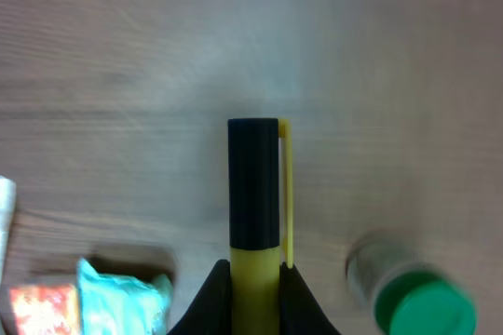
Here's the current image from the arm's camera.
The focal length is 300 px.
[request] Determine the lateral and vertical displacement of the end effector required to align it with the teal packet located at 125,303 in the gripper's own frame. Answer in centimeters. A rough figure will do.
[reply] left: 11 cm, down: 13 cm
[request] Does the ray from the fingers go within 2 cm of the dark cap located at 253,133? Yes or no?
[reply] no
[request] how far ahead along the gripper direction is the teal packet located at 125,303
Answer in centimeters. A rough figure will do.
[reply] approximately 10 cm
